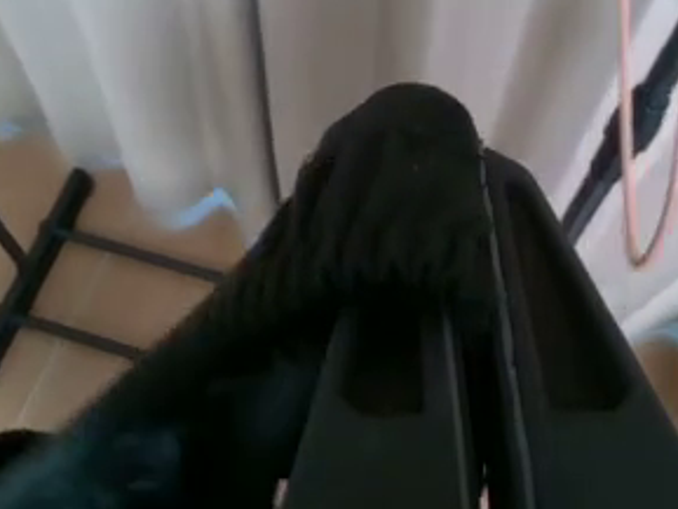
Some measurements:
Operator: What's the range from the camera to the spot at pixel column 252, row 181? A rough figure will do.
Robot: About 118 centimetres.
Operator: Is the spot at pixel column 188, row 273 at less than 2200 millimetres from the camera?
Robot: Yes.
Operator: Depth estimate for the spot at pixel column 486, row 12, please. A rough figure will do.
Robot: About 77 centimetres.
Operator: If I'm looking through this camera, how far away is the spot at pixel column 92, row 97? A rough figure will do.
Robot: About 123 centimetres.
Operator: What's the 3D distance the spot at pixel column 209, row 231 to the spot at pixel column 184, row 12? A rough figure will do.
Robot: About 50 centimetres.
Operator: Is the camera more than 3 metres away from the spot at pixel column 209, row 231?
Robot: No.
